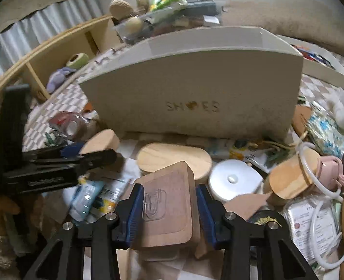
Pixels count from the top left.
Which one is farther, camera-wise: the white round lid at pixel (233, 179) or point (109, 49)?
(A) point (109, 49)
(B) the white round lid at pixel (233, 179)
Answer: (A) point (109, 49)
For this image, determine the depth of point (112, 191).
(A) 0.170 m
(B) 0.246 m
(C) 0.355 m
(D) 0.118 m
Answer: (A) 0.170 m
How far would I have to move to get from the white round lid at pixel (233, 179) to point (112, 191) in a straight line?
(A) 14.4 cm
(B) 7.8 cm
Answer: (A) 14.4 cm
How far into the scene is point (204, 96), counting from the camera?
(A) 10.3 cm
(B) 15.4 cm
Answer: (B) 15.4 cm
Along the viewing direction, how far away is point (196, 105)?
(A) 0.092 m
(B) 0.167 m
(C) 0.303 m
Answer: (B) 0.167 m
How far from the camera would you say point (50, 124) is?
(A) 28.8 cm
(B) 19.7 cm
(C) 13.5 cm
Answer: (A) 28.8 cm
